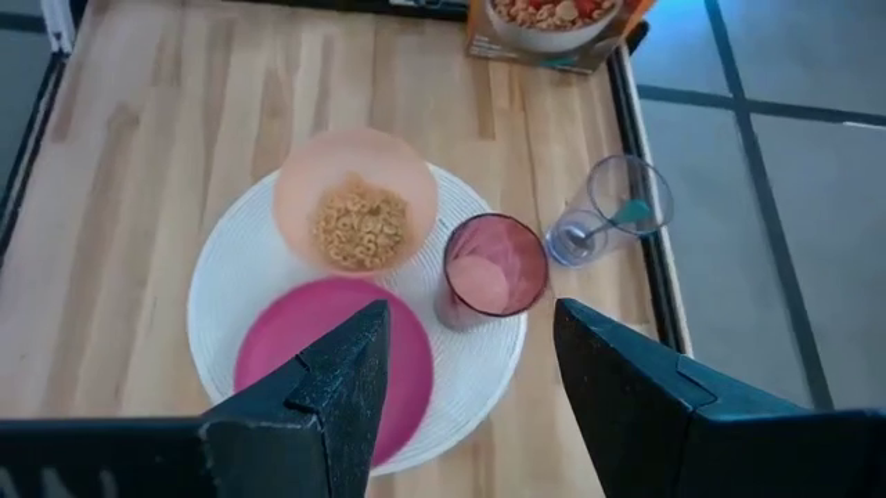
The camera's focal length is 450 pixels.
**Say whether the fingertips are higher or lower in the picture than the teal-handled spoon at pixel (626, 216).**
Lower.

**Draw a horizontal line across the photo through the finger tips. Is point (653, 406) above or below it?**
Below.

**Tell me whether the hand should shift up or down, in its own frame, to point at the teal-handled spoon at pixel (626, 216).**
Down.

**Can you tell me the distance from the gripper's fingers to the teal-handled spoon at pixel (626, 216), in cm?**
39.6 centimeters.

